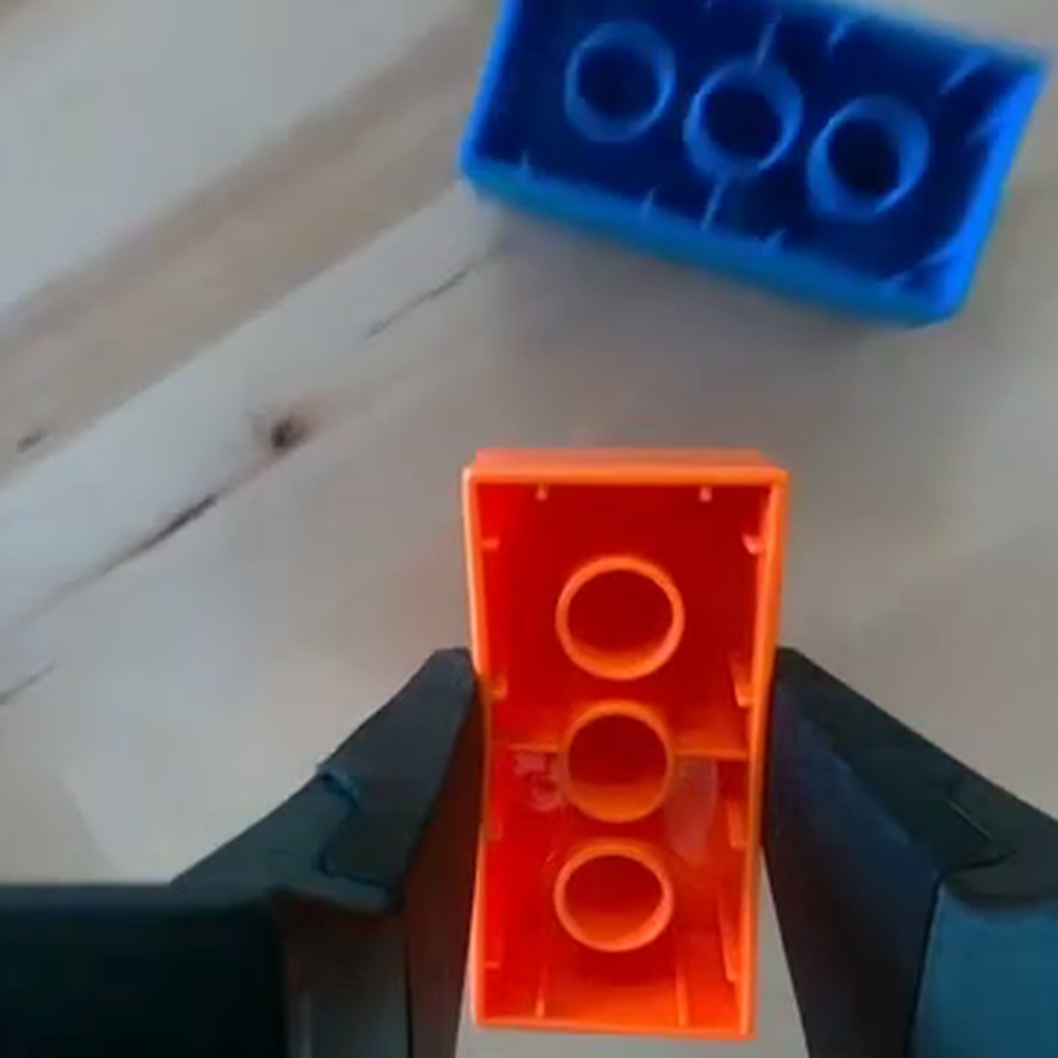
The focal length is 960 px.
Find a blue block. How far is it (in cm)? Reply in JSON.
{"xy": [753, 145], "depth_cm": 12.0}
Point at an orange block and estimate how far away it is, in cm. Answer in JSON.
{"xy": [618, 771], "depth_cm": 10.0}
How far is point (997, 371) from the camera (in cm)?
13.4
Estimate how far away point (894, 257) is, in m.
0.12
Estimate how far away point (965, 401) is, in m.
0.13
